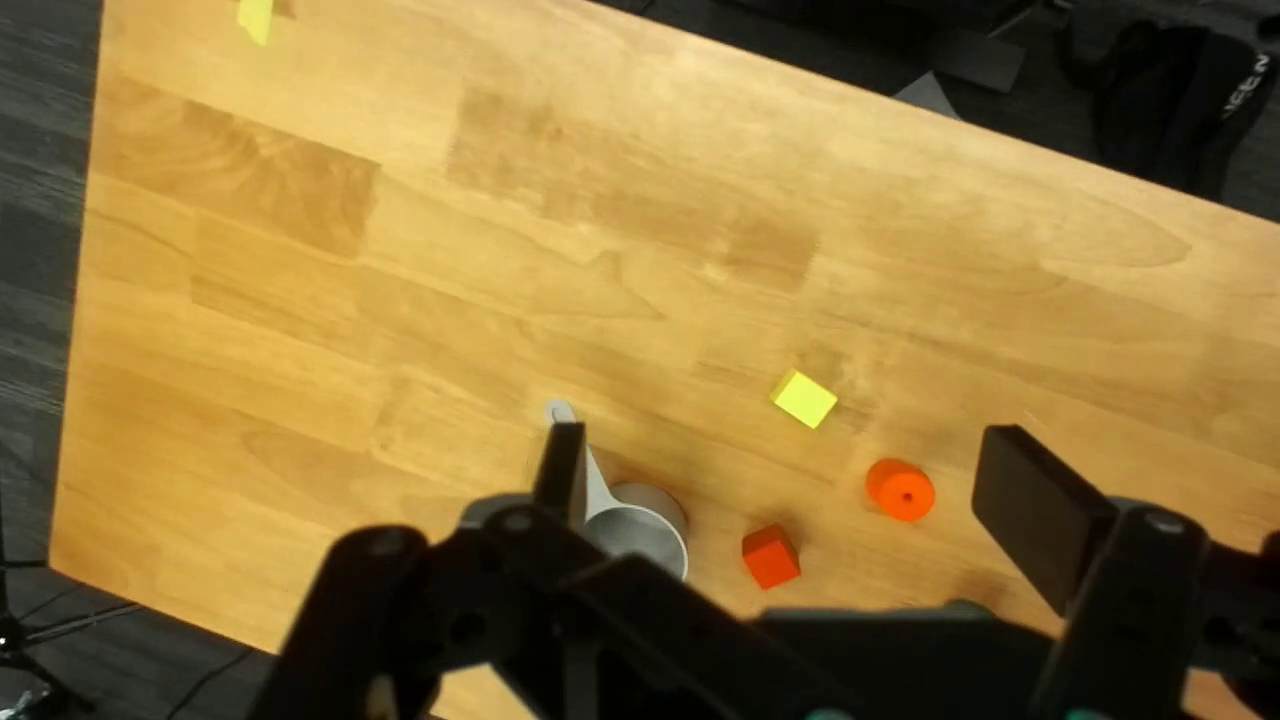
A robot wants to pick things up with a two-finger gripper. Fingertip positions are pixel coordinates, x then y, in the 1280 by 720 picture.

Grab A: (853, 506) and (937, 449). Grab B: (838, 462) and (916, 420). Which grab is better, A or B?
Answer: A

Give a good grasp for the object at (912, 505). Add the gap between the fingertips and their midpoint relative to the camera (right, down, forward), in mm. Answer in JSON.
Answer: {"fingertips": [[855, 496], [937, 463]], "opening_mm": 62, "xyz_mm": [182, 84, 528]}

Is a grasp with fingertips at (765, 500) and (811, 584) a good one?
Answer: Yes

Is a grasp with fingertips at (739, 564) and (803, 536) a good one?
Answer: Yes

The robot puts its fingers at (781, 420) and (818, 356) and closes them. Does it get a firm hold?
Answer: Yes

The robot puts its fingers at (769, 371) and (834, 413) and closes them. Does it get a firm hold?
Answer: Yes

